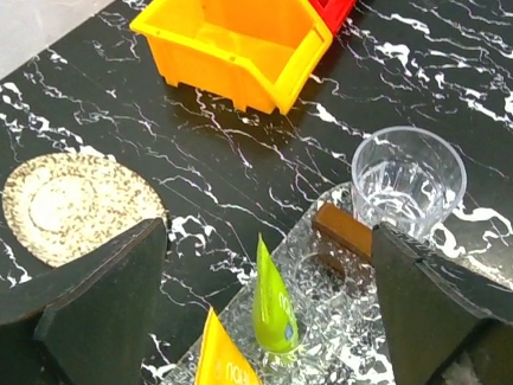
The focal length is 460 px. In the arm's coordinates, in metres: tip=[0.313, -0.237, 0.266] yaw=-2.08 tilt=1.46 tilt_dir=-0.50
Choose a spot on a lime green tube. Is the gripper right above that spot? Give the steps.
Lime green tube: at (273, 303)
Going straight down, the gripper lands at: (290, 365)
Offset right in the picture ≈ -0.005 m
Offset up in the picture ≈ 0.013 m
Picture right, in the arm's axes = (cos(yaw), sin(yaw)) = (cos(-2.08), sin(-2.08)) = (-0.487, -0.873)
Picture up, in the arm's axes = (-sin(yaw), cos(yaw)) = (0.873, -0.487)
Move = offset right * picture right + offset up * picture up = -0.005 * (-0.487, -0.873) + 0.013 * (0.873, -0.487) = (0.014, -0.002) m
Goal = tip + move = (0.313, -0.237) + (0.014, -0.002) = (0.327, -0.239) m
Length of the move = sqrt(0.014^2 + (-0.002)^2) = 0.014 m
Lined up (within 0.02 m)? 0.014 < 0.02, so yes
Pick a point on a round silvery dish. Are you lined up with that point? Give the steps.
Round silvery dish: at (75, 205)
Going straight down, the gripper lands at: (290, 365)
Offset right in the picture ≈ -0.208 m
Offset up in the picture ≈ 0.157 m
Picture right, in the arm's axes = (cos(yaw), sin(yaw)) = (cos(-2.08), sin(-2.08)) = (-0.487, -0.873)
Picture up, in the arm's axes = (-sin(yaw), cos(yaw)) = (0.873, -0.487)
Move = offset right * picture right + offset up * picture up = -0.208 * (-0.487, -0.873) + 0.157 * (0.873, -0.487) = (0.238, 0.105) m
Goal = tip + move = (0.313, -0.237) + (0.238, 0.105) = (0.551, -0.132) m
Length of the move = sqrt(0.238^2 + 0.105^2) = 0.260 m
Lined up (within 0.02 m)? 0.260 >= 0.02, so no
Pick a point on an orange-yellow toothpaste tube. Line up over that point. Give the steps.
Orange-yellow toothpaste tube: at (224, 370)
Going straight down, the gripper lands at: (290, 365)
Offset right in the picture ≈ -0.031 m
Offset up in the picture ≈ -0.018 m
Picture right, in the arm's axes = (cos(yaw), sin(yaw)) = (cos(-2.08), sin(-2.08)) = (-0.487, -0.873)
Picture up, in the arm's axes = (-sin(yaw), cos(yaw)) = (0.873, -0.487)
Move = offset right * picture right + offset up * picture up = -0.031 * (-0.487, -0.873) + (-0.018) * (0.873, -0.487) = (-0.001, 0.036) m
Goal = tip + move = (0.313, -0.237) + (-0.001, 0.036) = (0.312, -0.201) m
Length of the move = sqrt((-0.001)^2 + 0.036^2) = 0.036 m
Lined up to begin with (within 0.02 m)? 0.036 >= 0.02, so no
